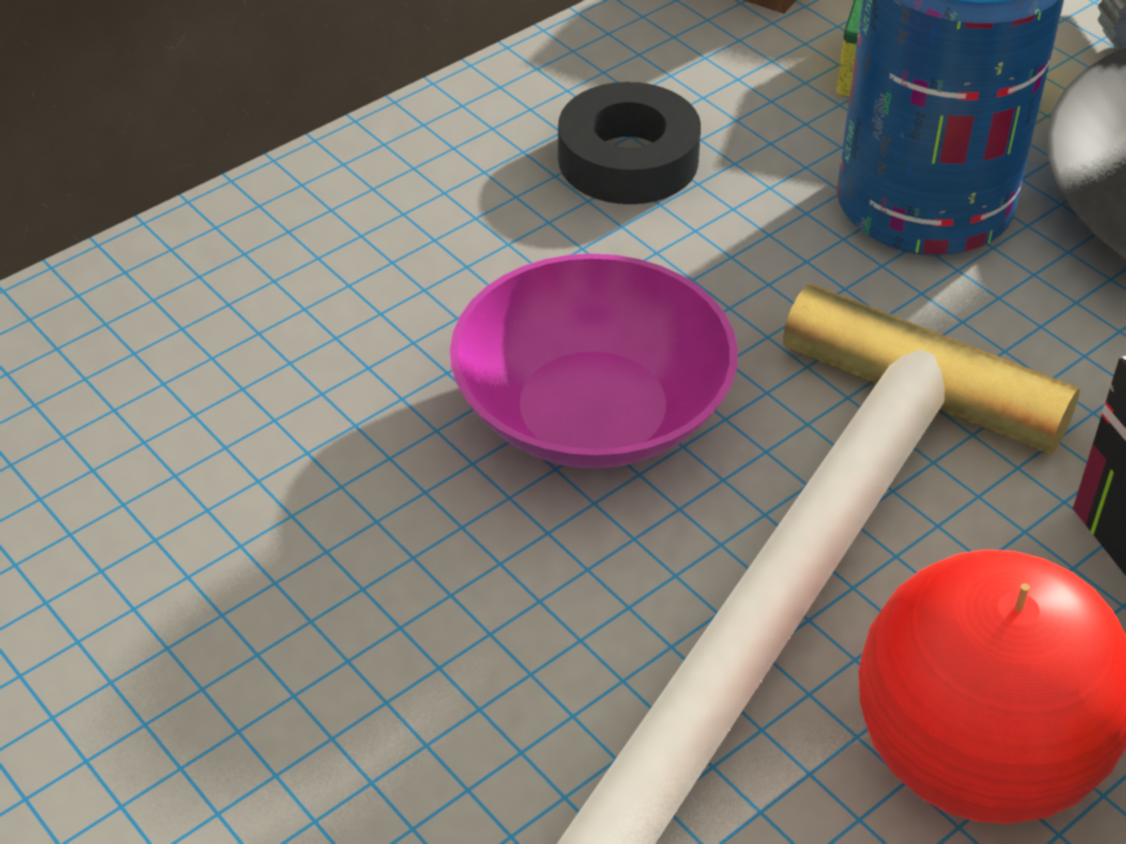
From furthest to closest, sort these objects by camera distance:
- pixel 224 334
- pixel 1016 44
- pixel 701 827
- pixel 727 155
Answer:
pixel 727 155, pixel 224 334, pixel 1016 44, pixel 701 827

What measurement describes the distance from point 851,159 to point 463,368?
0.19 metres

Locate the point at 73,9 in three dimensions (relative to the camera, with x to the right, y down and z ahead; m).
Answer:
(-0.230, -0.194, 0.863)

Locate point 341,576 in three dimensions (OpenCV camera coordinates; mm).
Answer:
(-78, 54, 647)

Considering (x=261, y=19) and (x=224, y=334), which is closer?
(x=224, y=334)

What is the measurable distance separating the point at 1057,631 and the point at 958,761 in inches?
1.88

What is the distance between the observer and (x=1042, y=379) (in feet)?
2.22

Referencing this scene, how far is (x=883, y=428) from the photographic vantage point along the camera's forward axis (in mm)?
662

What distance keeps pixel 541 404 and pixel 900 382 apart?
135 millimetres

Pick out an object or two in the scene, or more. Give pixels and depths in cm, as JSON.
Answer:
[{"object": "hammer", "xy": [813, 538], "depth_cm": 62.7}]

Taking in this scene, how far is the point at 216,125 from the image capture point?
3.157 feet

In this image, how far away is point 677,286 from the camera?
2.318 ft

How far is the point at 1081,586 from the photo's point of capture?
555mm

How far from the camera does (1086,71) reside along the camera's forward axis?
816 mm

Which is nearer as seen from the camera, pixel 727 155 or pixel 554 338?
pixel 554 338

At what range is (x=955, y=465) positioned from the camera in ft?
2.24

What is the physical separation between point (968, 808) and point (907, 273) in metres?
0.28

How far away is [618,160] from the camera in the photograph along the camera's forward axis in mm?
778
